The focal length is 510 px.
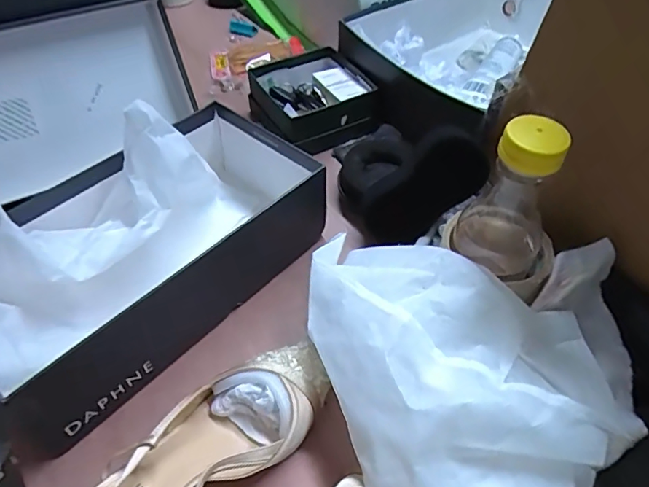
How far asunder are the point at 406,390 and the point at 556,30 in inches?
10.93

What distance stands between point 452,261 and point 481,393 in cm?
10.2

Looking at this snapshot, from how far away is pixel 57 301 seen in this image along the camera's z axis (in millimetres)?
417

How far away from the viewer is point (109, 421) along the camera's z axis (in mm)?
394

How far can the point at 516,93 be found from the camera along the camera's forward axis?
40.3cm

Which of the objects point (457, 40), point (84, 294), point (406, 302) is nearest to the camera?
point (406, 302)

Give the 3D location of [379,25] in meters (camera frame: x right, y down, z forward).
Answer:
(0.074, -0.290, 0.673)

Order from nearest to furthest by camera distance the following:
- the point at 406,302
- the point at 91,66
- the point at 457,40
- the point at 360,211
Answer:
1. the point at 406,302
2. the point at 360,211
3. the point at 91,66
4. the point at 457,40

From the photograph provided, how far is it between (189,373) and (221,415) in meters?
0.062

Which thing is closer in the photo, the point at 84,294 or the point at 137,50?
the point at 84,294

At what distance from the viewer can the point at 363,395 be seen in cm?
32.1

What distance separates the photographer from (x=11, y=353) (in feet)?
1.104

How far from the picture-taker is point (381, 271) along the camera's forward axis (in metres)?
0.383

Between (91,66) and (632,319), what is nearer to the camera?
(632,319)

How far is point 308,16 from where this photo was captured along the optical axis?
81.1 centimetres

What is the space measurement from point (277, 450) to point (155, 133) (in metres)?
0.253

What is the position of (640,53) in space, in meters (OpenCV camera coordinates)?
(0.242, -0.145, 0.387)

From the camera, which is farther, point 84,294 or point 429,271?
point 84,294

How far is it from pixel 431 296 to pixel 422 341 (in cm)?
4.1

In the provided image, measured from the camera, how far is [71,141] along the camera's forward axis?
1.833 feet

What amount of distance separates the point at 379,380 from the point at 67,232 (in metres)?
0.295

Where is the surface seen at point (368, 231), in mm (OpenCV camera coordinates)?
(45, -12, 513)

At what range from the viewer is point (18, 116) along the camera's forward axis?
0.527 meters
